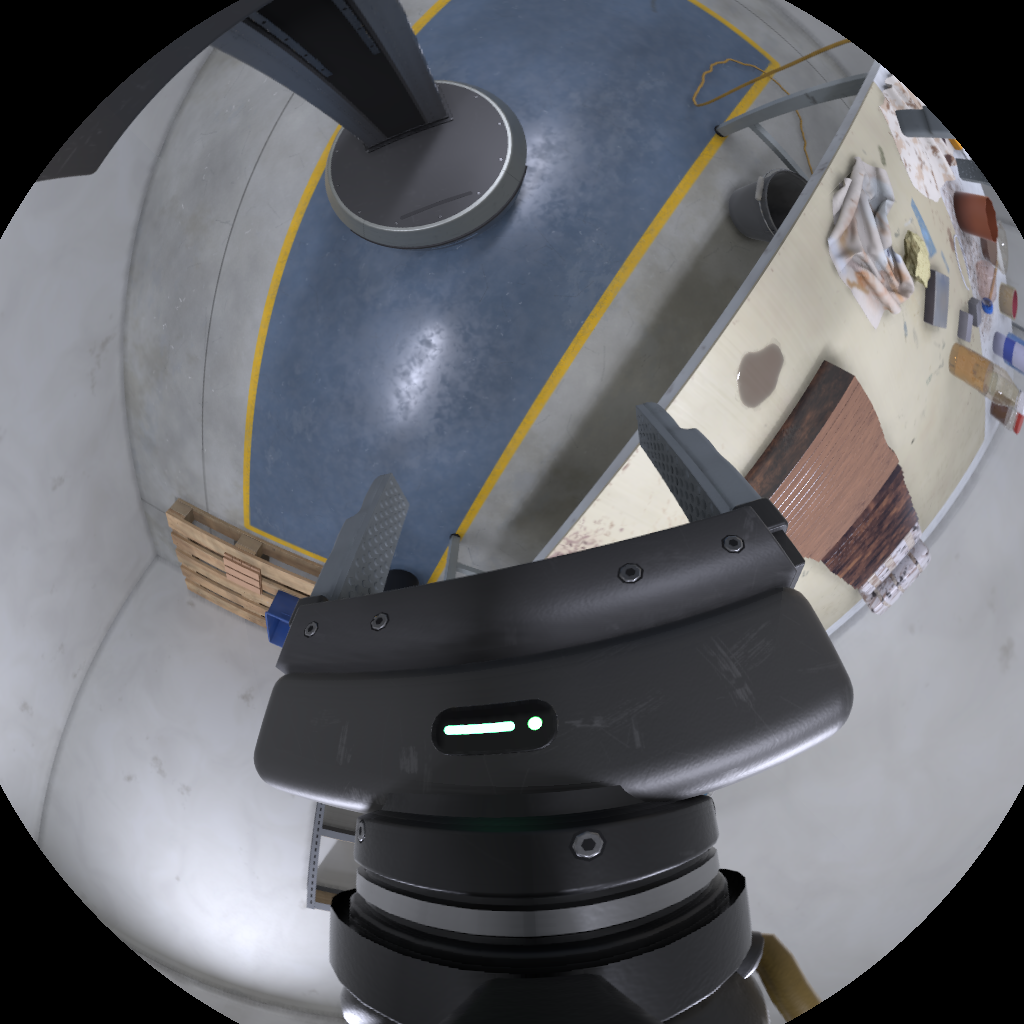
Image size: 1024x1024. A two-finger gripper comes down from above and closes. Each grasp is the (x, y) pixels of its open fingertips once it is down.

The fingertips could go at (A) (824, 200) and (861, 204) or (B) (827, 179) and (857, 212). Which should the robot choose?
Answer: B

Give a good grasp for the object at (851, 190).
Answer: [[839, 171], [846, 233]]

